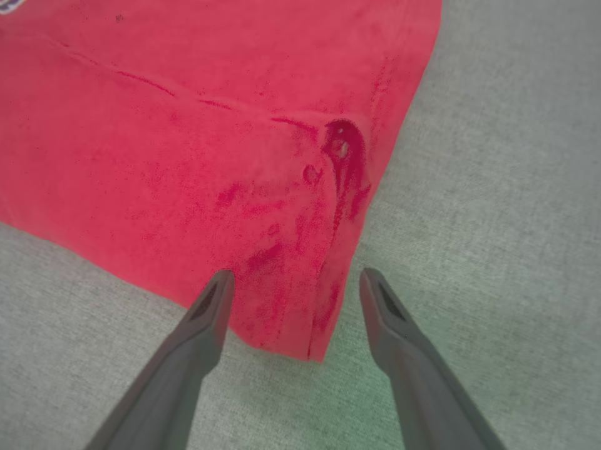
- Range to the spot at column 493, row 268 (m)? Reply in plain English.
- Somewhere near 0.143 metres.
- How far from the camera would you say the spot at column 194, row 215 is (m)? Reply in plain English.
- 0.132 metres from the camera.
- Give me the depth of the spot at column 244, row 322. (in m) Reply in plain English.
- The camera is 0.127 metres from the spot at column 244, row 322.
